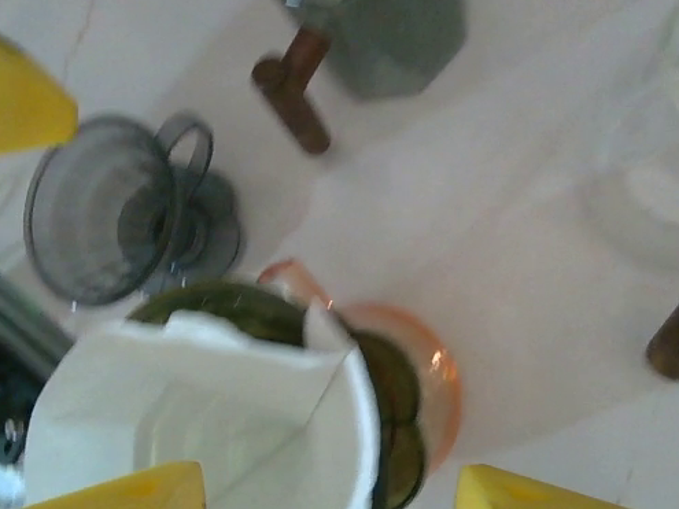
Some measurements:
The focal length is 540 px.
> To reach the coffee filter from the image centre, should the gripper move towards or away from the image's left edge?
towards
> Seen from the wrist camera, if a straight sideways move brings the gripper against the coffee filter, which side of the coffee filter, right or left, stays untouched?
left
